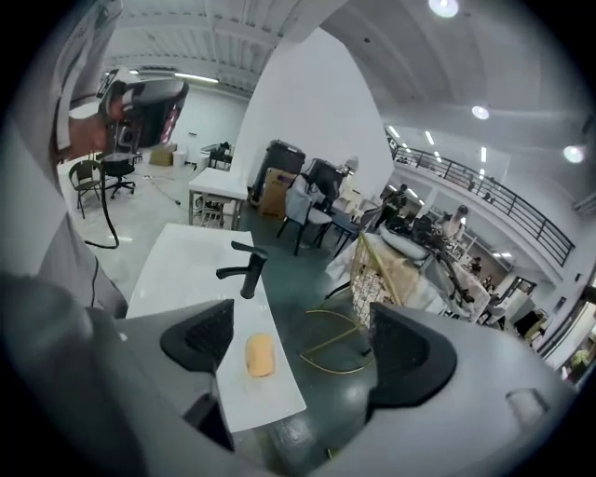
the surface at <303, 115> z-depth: 191 centimeters
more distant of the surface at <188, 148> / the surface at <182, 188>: The surface at <188, 148>
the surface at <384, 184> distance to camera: 397 centimeters
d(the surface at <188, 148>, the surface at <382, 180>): 629 centimeters
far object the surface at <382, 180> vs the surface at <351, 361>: The surface at <382, 180>
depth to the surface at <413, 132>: 466 centimeters
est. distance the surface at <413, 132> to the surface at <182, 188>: 888 centimeters
